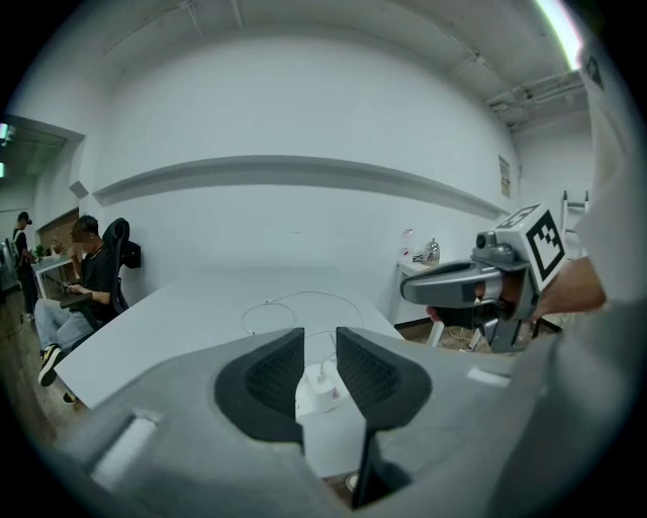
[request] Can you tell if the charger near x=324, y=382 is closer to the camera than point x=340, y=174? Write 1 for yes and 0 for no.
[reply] 1
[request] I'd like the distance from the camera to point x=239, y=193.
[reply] Estimated at 100.5 cm.
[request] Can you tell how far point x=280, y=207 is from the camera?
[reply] Point x=280, y=207 sits about 106.6 cm away.
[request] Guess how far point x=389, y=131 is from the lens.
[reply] It's 88.0 cm away.
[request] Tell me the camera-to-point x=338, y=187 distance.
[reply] Point x=338, y=187 sits about 107.9 cm away.
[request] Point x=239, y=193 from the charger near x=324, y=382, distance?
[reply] approx 121.4 cm
